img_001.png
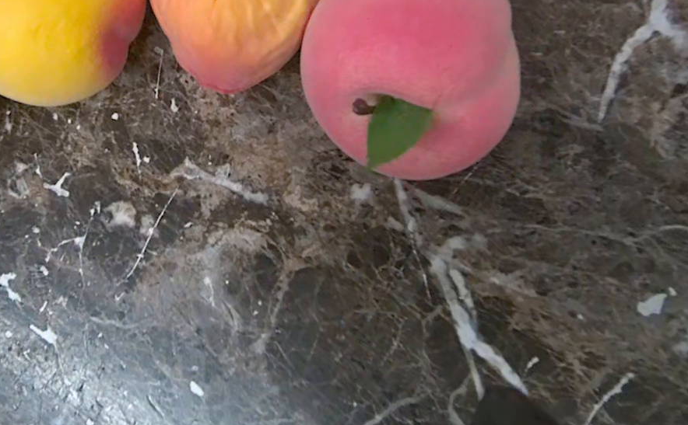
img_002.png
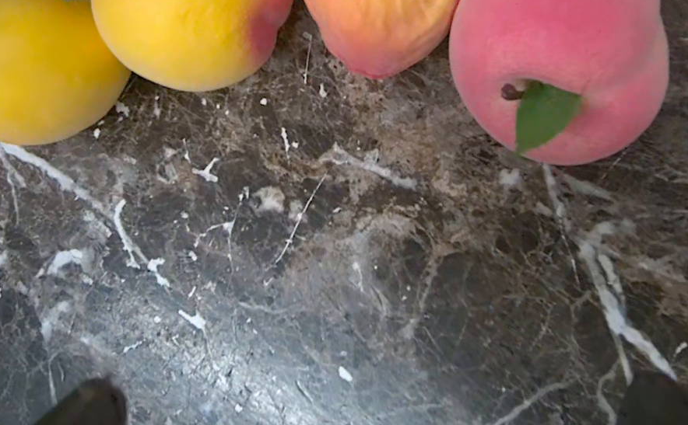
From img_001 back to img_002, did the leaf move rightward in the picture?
yes
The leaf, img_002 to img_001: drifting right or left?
left
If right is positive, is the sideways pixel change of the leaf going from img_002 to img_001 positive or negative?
negative
